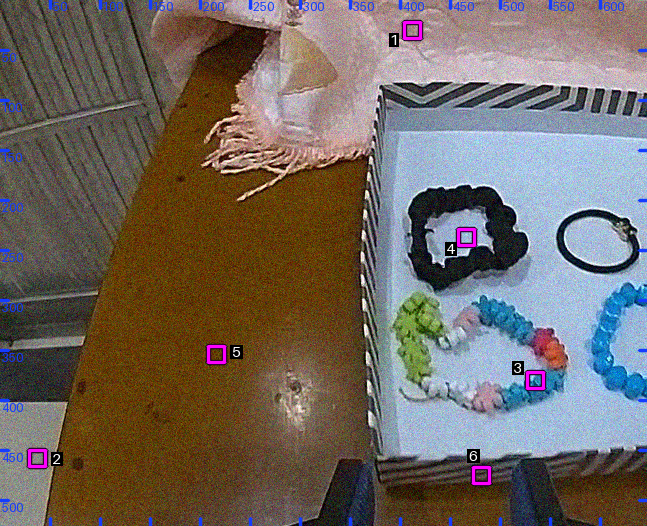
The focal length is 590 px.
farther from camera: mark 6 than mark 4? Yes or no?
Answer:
No
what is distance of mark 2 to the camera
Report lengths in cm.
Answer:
114.8
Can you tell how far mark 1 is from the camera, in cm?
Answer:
39.7
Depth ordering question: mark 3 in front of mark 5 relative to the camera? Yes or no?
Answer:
Yes
